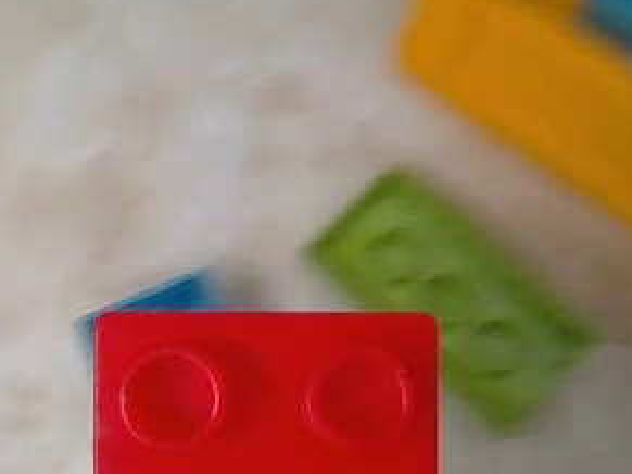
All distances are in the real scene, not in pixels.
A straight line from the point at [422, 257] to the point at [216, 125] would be 2.7 in long.
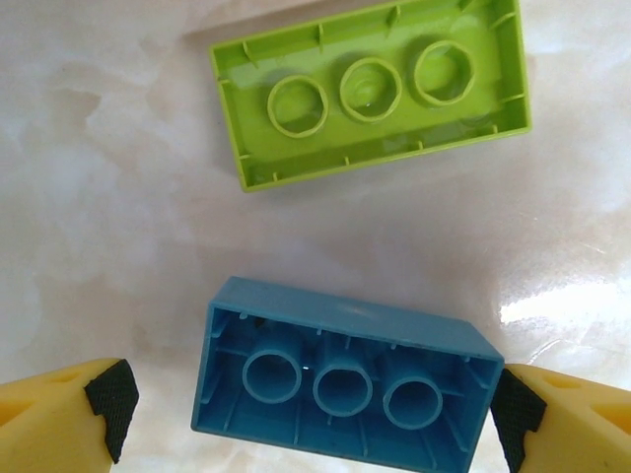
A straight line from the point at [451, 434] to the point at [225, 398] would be 2.1 in long.
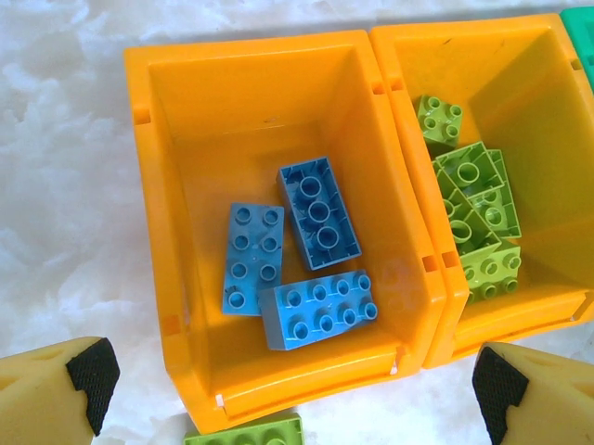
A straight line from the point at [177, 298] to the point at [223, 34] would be 8.0 in long.
